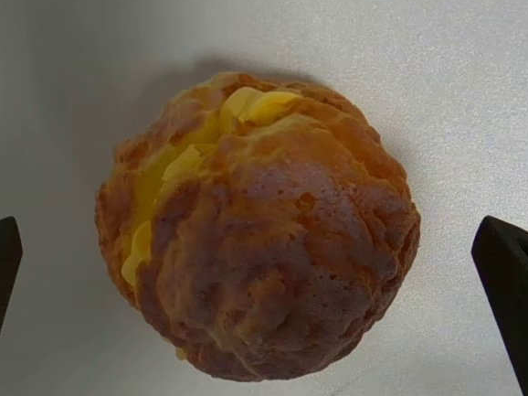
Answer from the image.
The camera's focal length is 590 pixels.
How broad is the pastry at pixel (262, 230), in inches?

Maybe 2.6 inches.

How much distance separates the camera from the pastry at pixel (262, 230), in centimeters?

Close to 11.6 centimeters.

